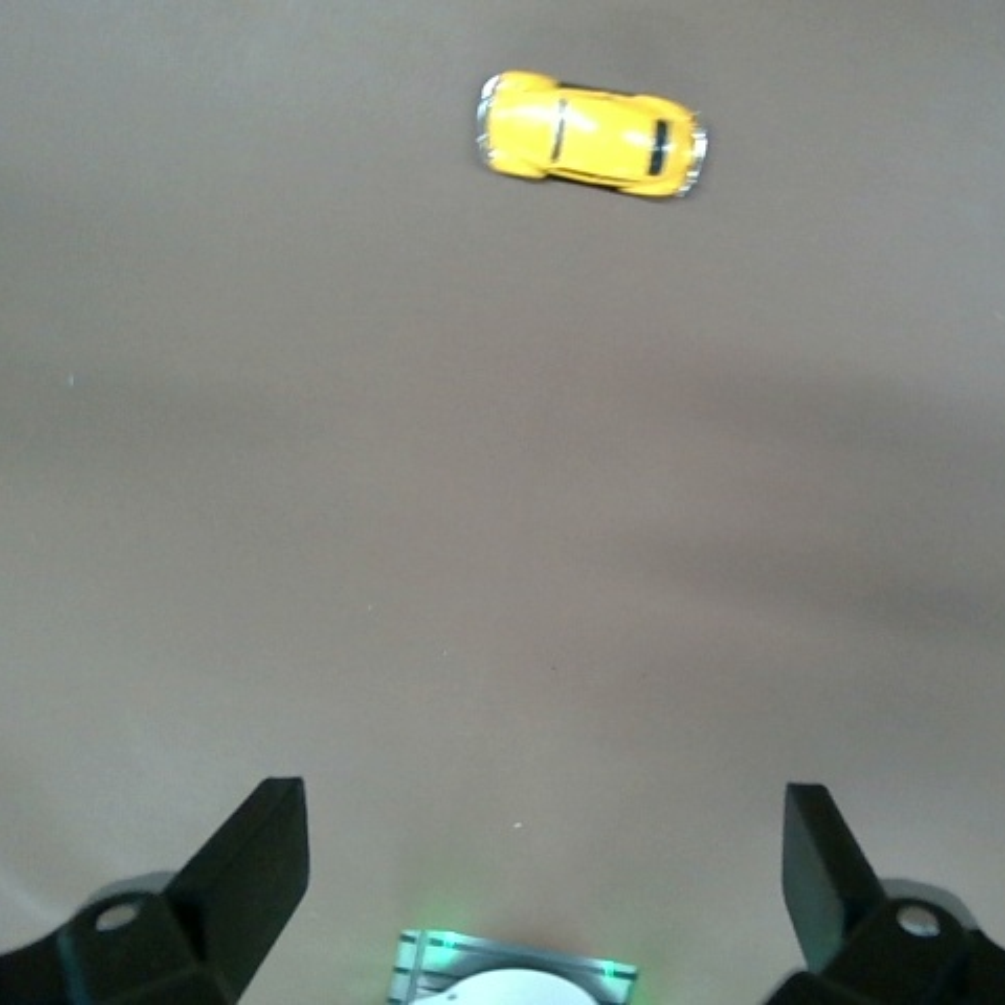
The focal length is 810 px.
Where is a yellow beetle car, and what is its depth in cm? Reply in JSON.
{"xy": [635, 145], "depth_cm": 39.1}
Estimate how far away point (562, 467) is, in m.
0.489
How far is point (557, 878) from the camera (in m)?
0.613
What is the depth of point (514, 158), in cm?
40.6
